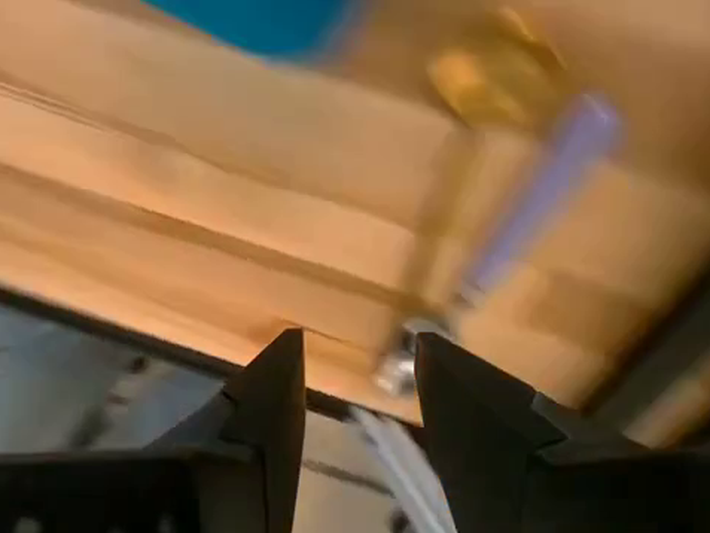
Operator: i need the depth for the spot at (x=224, y=369)
I need it in cm.
Robot: 30.5 centimeters.
Operator: how far away is the spot at (x=58, y=72) from the camera in this shot
I need it in cm.
Robot: 20.2 centimeters.
Operator: What depth does the camera see the spot at (x=602, y=64) at in cm?
Robot: 16.9 centimeters.
Operator: Which of the spot at (x=408, y=249) or the spot at (x=253, y=423) is the shorter distance from the camera?
Robot: The spot at (x=253, y=423).
Operator: How long would a straight line from the spot at (x=224, y=369) to the spot at (x=408, y=249) be in cm?
Robot: 15.3 centimeters.
Operator: Find the distance between the spot at (x=381, y=63) and the camera. I need it in cm.
Robot: 18.0 centimeters.
